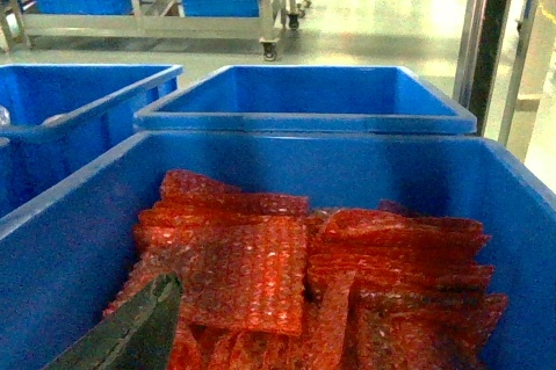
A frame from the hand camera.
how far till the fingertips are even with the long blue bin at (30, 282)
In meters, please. 0.129 m.
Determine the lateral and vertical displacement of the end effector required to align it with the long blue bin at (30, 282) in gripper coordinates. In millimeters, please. Left: 185 mm; down: 116 mm.
